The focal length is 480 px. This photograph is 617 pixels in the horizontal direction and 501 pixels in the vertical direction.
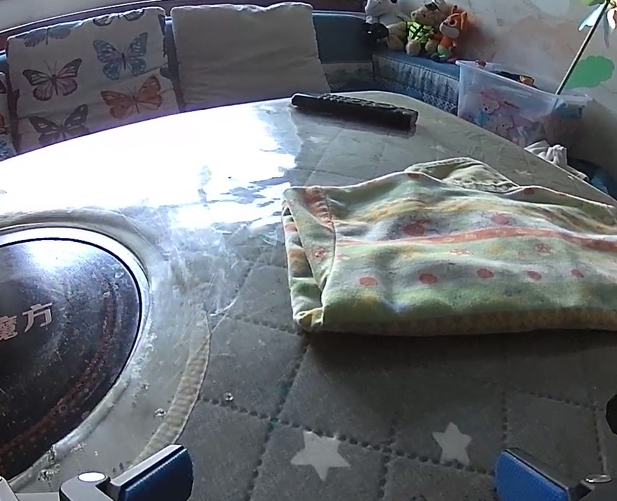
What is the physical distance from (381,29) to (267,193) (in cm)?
198.5

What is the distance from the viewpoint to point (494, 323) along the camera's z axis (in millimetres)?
245

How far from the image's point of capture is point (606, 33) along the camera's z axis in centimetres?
117.3

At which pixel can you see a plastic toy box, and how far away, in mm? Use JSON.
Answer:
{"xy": [513, 100], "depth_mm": 1446}

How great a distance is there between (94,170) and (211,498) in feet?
1.240

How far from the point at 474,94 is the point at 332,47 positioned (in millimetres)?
754

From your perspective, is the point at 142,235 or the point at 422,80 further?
the point at 422,80

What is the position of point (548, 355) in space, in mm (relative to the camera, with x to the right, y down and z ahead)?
(139, 57, 243)

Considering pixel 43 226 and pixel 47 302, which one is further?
pixel 43 226

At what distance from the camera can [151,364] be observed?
0.226 m

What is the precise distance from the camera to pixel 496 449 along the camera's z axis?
0.189m

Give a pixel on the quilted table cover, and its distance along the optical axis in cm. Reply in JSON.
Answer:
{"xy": [342, 398], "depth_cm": 21.5}

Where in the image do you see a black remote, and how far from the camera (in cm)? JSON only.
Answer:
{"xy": [355, 109], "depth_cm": 60.7}

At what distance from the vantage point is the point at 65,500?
79 millimetres

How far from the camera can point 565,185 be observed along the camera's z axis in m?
0.480

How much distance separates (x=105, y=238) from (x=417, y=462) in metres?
0.269

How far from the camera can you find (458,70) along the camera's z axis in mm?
1735

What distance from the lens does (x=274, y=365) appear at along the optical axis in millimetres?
230

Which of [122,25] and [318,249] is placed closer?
[318,249]

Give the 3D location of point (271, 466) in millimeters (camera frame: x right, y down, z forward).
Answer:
(-17, 89, 182)
